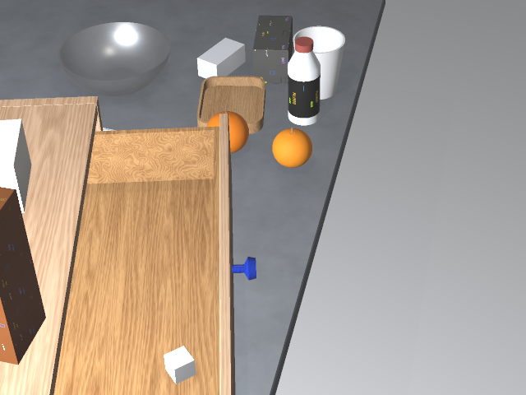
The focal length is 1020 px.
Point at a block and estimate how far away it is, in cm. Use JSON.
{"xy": [180, 364], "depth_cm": 110.3}
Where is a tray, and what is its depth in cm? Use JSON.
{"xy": [233, 99], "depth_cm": 177.8}
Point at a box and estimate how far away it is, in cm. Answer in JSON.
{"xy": [273, 48], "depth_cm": 177.8}
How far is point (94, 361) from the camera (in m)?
1.142
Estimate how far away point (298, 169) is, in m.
1.628
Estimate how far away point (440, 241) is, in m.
2.449
